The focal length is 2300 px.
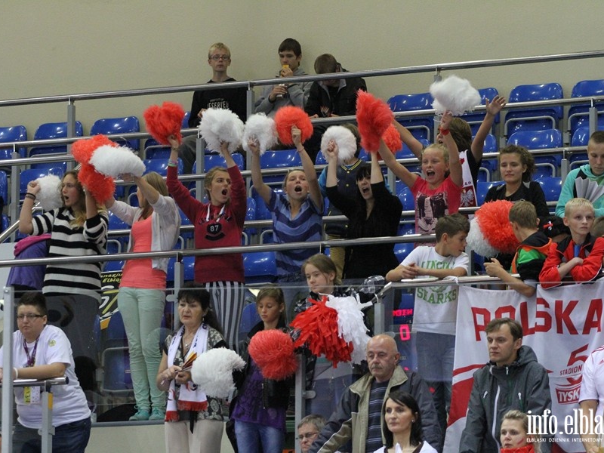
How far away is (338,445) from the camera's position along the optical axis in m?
10.9

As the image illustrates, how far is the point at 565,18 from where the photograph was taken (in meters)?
20.3

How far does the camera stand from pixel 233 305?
38.5ft

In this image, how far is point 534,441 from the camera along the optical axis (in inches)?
400

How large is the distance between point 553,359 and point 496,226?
107 cm

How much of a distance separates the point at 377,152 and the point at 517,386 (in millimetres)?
2983

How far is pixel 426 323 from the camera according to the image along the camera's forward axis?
36.5 ft

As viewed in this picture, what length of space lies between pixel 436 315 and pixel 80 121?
40.5 feet

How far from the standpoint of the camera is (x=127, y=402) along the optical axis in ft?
39.5

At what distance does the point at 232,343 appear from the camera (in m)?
11.8

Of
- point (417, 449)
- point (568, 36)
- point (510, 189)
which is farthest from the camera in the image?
point (568, 36)

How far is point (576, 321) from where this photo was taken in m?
10.8

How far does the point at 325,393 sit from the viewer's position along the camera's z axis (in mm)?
11414

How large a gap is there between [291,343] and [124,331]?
1.03m

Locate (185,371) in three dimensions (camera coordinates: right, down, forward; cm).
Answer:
(-60, 74, 1179)

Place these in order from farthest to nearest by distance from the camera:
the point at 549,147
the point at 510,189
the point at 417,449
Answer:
the point at 549,147 > the point at 510,189 > the point at 417,449

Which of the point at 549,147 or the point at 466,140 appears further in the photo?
the point at 549,147

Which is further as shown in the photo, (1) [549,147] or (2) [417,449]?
(1) [549,147]

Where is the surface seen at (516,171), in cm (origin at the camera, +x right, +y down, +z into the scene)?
(117, -30, 1256)

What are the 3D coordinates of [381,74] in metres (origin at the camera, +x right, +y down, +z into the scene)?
(0.59, -1.13, 17.12)

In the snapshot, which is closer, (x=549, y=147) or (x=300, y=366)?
(x=300, y=366)

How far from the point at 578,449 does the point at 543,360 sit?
0.59m

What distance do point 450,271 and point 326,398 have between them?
2.92 feet
